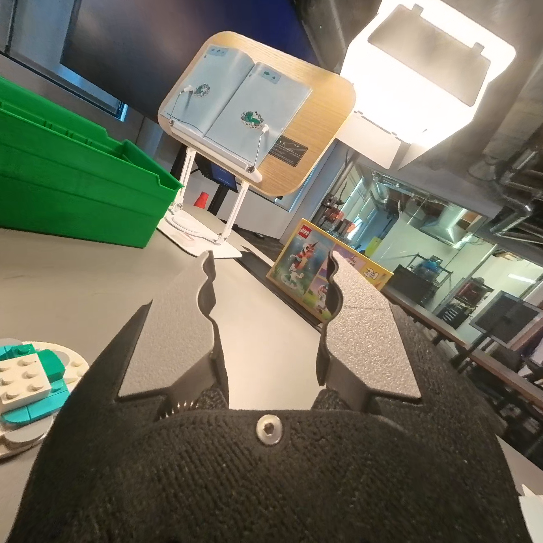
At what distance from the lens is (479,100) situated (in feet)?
1.11

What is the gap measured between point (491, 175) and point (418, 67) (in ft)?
15.30

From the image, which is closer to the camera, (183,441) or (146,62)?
(183,441)

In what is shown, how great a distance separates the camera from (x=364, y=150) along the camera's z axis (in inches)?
23.37

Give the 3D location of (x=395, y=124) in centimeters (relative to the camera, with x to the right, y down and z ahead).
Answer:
(29.1, -34.5, 53.5)

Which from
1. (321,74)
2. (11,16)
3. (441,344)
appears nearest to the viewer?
(321,74)

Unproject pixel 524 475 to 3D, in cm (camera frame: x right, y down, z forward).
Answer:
(36.3, 29.3, 32.6)

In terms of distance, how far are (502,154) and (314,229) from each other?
415.2 cm

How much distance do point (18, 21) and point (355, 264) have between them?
2807 mm

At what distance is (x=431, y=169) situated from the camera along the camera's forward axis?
13.725ft

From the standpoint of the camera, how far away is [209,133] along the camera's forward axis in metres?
0.42

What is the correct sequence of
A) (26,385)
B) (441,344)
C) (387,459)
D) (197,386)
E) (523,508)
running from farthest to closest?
1. (441,344)
2. (523,508)
3. (26,385)
4. (197,386)
5. (387,459)

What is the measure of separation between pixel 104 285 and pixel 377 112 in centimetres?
62.1

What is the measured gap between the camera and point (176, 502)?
41 millimetres

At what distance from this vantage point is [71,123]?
1.093 feet

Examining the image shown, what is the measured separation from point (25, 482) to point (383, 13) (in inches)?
23.52

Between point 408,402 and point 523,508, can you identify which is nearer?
point 408,402

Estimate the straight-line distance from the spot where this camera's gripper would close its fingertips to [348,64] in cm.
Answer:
41.8

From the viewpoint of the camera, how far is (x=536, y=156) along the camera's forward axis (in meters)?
2.88

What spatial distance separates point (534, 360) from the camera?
3.47m

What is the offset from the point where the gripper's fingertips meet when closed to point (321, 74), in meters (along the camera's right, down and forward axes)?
(0.087, -0.328, 0.242)

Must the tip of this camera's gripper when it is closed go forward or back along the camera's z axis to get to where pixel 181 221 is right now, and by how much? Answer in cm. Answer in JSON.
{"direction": "forward", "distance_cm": 33.4}

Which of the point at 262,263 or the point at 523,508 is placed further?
the point at 262,263

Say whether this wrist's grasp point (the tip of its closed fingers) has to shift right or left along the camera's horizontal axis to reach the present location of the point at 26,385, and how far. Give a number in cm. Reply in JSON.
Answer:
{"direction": "left", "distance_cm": 11.7}

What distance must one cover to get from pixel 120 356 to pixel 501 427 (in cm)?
337.1

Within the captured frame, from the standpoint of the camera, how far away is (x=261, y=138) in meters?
0.40

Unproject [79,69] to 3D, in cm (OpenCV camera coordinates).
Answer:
(-77.2, -81.1, 91.3)
